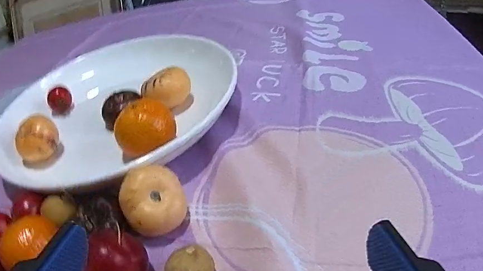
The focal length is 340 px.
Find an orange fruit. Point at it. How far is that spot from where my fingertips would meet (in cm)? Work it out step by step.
Where the fingertips would meet: at (229, 224), depth ≈ 12.9 cm
Orange fruit: at (146, 123), depth ≈ 24.3 cm
Forward = object depth − fingertip depth = 24.3 − 12.9 = 11.4 cm
Right of the fingertips ≈ -5.9 cm
Down from the fingertips ≈ -4.1 cm
Distance = √(forward² + right² + down²) = √(11.4² + (-5.9)² + (-4.1)²) = 13.5 cm
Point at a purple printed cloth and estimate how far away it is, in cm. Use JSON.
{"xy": [362, 113], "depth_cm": 28.2}
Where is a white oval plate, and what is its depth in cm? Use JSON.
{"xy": [91, 161], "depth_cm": 27.6}
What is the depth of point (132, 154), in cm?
25.1
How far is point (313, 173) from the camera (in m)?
0.236
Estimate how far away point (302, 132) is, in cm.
27.4
